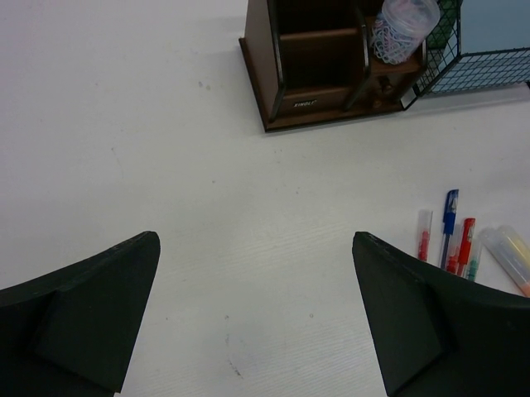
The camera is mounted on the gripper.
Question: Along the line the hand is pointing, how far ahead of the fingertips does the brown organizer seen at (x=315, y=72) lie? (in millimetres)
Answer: 293 mm

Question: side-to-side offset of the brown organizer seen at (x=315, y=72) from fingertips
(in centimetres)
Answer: 6.6 cm to the right

